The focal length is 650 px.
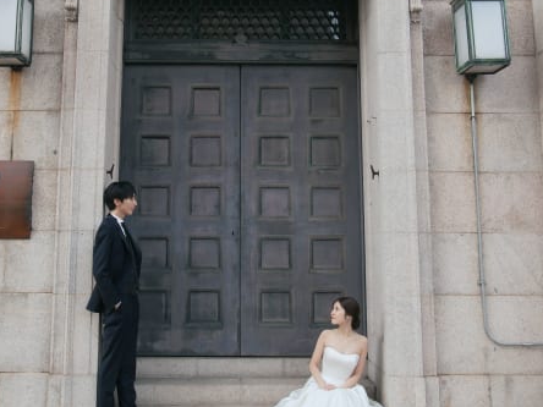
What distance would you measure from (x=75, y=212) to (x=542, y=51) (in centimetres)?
487

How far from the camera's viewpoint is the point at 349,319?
6.07 metres

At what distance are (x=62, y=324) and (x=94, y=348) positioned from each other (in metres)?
0.37

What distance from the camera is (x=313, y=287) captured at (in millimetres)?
7291

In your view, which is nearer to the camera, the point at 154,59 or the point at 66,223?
the point at 66,223

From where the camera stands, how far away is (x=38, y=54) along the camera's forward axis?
635 cm

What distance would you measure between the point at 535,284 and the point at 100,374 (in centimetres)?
419

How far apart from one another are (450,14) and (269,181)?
8.56 feet

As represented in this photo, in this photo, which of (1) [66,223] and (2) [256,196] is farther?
(2) [256,196]

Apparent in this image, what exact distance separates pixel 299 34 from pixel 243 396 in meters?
4.12

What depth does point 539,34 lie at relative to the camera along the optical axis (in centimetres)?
662

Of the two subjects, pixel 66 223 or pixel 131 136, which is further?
pixel 131 136

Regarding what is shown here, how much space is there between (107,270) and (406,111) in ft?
10.7

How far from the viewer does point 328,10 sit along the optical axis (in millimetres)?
7731

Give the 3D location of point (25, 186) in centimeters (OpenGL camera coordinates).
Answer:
(-239, 17, -614)

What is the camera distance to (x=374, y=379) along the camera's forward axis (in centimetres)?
673

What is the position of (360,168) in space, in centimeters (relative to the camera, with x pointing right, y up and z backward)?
(99, 42, -745)

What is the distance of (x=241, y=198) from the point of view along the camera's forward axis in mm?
7344

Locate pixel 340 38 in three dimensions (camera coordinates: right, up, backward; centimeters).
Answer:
(81, 196, -766)

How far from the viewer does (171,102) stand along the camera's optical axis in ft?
24.3

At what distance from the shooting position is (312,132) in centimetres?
750
